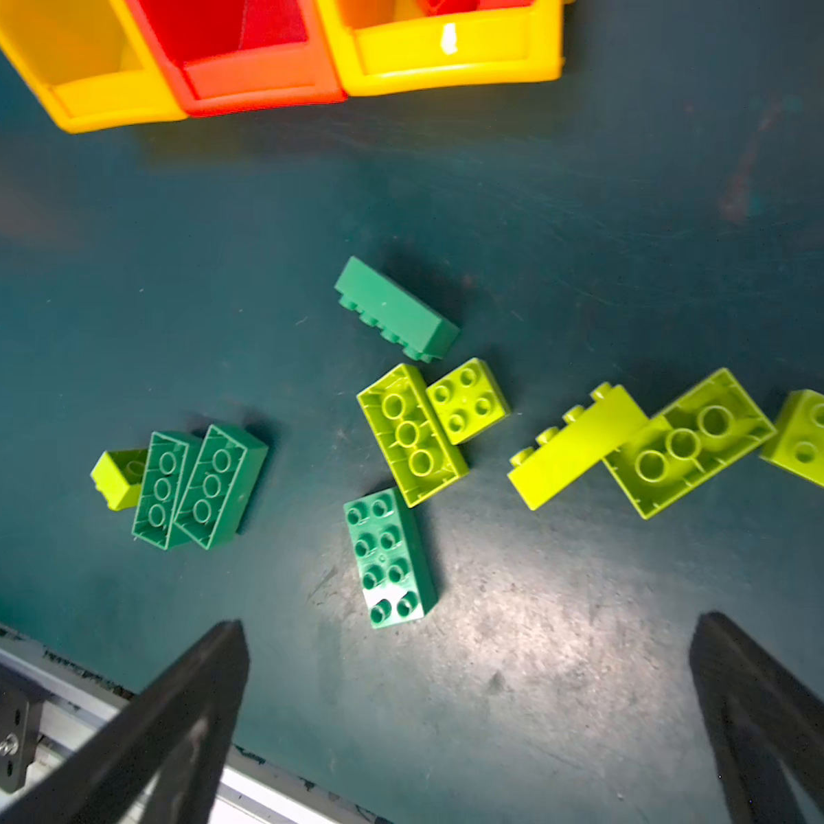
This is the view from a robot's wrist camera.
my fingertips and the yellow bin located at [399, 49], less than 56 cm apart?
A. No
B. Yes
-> B
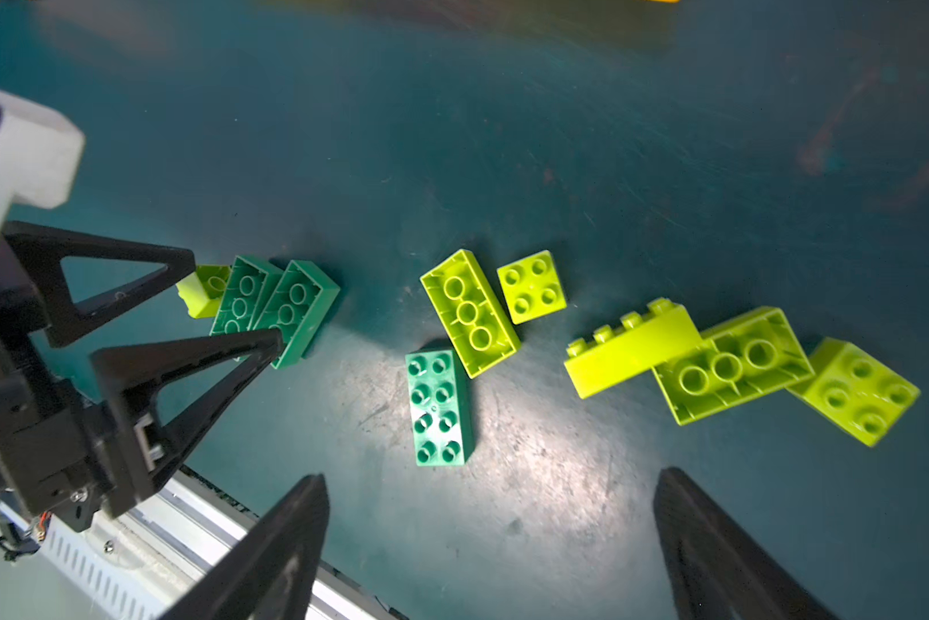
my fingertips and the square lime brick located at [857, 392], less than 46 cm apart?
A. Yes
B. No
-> A
